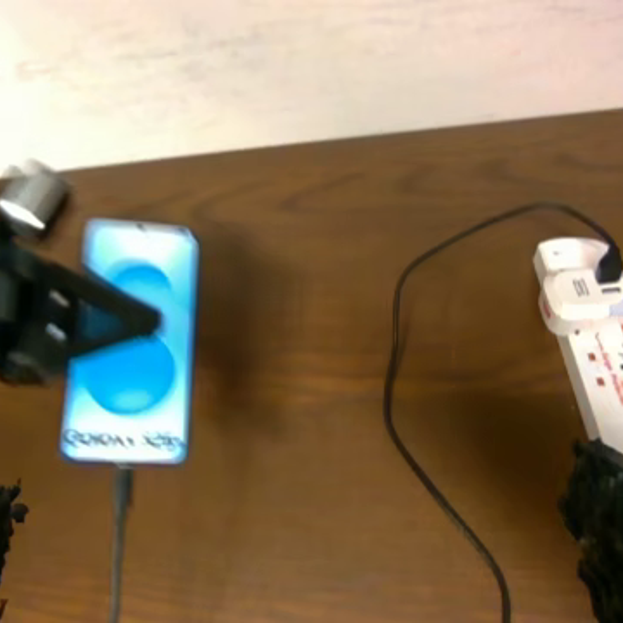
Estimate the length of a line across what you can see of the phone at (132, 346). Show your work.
Physical size ≈ 15.7 cm
Edge pixels: (122, 463), (144, 224)
Size in pixels = √((144 - 122)² + (463 - 224)²) = 240 px
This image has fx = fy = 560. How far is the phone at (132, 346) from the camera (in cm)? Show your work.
Depth = focal length · physical size / size in pixels = 560 · 15.7 / 240 = 36.6 cm
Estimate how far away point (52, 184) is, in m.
0.354
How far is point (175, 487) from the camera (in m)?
0.469
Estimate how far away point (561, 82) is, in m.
0.598
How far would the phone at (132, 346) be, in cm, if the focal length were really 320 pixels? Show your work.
Depth = focal length · physical size / size in pixels = 320 · 15.7 / 240 = 20.9 cm
